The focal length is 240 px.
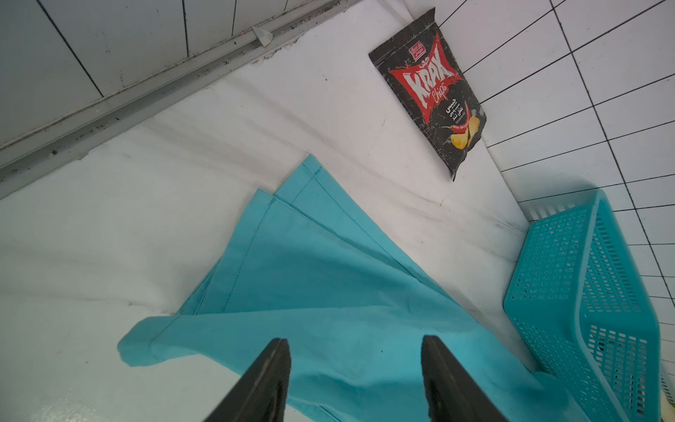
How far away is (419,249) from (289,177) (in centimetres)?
19.2

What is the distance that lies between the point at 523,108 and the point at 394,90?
0.227 meters

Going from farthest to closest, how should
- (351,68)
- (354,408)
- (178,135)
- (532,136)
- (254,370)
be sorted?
(532,136) > (351,68) > (354,408) > (178,135) > (254,370)

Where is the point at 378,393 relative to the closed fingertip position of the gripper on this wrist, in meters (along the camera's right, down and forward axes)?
(0.034, 0.125, 0.147)

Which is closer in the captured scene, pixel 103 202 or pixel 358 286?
pixel 103 202

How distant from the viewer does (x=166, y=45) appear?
0.206 metres

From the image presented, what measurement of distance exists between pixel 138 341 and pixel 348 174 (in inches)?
8.56

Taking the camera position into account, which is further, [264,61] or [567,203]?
[567,203]

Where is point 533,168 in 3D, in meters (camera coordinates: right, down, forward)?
(0.341, -0.070, 0.427)

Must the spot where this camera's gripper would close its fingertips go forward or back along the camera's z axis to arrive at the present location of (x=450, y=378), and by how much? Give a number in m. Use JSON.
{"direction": "back", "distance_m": 0.025}

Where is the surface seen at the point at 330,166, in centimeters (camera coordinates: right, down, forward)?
(-1.5, -4.5, 25.9)

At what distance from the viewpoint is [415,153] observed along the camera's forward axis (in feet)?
1.093

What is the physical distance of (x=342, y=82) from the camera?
0.921 ft

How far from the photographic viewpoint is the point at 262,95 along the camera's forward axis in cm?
22.8

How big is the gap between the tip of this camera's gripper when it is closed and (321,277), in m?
0.139

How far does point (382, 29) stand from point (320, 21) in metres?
0.100

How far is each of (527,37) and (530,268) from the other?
0.329m

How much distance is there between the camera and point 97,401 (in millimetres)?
150

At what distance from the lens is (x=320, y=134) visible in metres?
0.257

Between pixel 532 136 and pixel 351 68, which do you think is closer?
pixel 351 68

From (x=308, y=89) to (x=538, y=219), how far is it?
504 mm

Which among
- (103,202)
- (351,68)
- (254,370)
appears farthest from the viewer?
(351,68)

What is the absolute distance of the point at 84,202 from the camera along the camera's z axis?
0.515 feet

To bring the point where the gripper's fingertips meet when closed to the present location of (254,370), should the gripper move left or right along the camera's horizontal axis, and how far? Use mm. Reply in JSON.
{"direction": "left", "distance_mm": 26}

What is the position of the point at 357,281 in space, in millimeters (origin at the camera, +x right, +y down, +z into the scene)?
(13, 71, 251)

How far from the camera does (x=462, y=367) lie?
2.97 inches

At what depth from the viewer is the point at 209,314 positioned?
175mm
